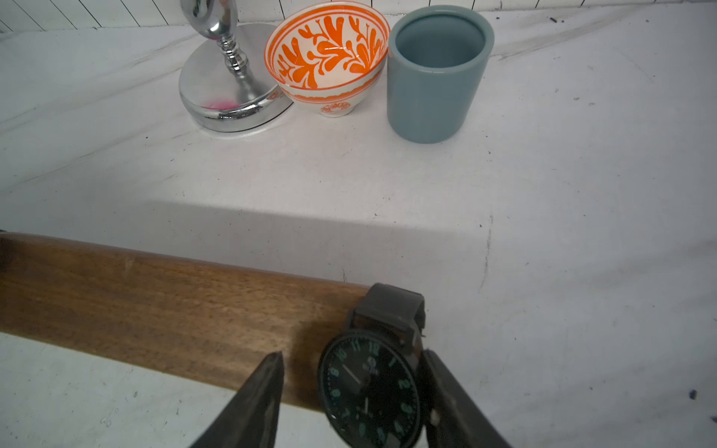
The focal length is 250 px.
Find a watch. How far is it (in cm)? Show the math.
Position in the image: (369, 388)
Endpoints: (318, 367), (418, 364)
Size in the image = √((418 − 318)² + (367 − 364)²) = 100 px
Real size ≈ 3.4 cm
Depth = focal length × real size ÷ size in the image = 250 × 3.4 ÷ 100 = 8.5 cm
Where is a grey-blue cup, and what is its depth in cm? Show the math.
Position in the image: (441, 38)
Endpoints: (388, 56), (476, 88)
Size in the image = √((476 − 388)² + (88 − 56)²) = 94 px
Real size ≈ 7.3 cm
Depth = focal length × real size ÷ size in the image = 250 × 7.3 ÷ 94 = 19.4 cm
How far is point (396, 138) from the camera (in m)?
0.249
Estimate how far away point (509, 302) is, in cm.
17.8
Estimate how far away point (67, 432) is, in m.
0.175
